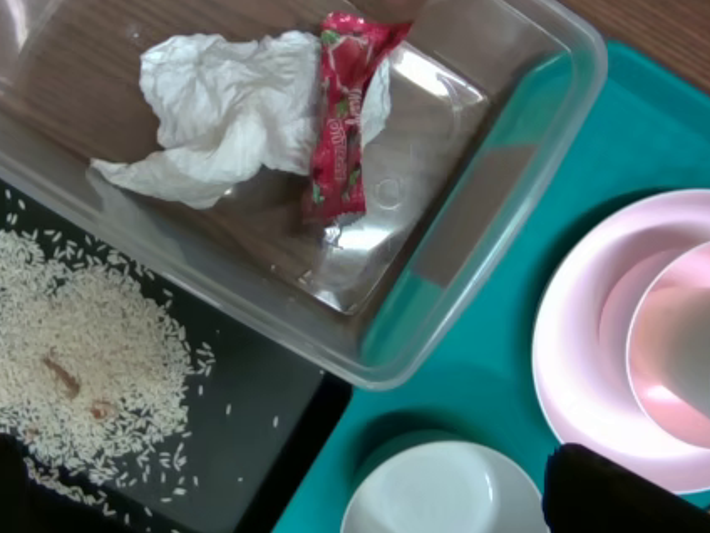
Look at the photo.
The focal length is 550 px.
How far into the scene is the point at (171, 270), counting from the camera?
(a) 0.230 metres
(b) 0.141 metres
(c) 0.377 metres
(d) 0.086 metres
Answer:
(a)
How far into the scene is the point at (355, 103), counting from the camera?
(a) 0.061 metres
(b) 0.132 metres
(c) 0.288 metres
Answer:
(c)
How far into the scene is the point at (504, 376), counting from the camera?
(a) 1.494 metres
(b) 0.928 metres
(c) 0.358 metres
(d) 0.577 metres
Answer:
(c)
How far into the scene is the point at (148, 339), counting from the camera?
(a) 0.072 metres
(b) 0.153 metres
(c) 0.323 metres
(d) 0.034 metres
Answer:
(c)
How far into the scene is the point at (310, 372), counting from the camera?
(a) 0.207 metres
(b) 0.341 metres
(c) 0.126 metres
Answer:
(b)
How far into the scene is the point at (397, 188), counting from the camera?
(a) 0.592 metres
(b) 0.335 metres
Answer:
(b)
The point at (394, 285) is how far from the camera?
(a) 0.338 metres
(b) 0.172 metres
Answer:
(a)
